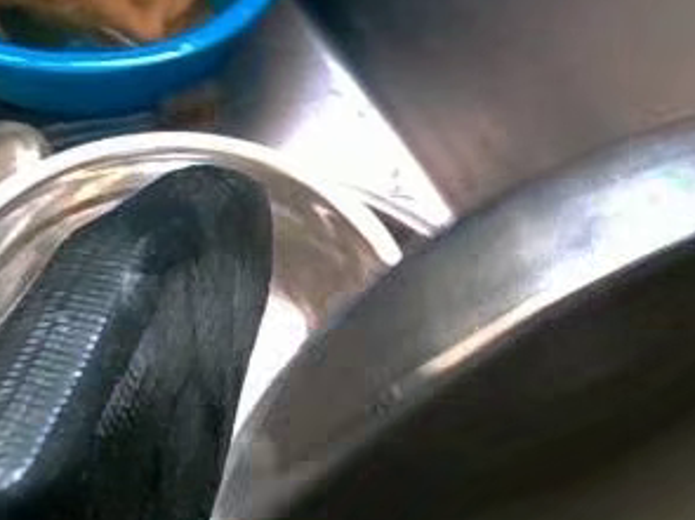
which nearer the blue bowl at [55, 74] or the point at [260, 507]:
point at [260, 507]
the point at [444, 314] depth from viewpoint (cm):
8.6
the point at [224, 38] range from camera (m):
0.350
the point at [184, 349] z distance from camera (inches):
3.1
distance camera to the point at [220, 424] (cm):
8.8
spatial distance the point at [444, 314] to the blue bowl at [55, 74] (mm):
284
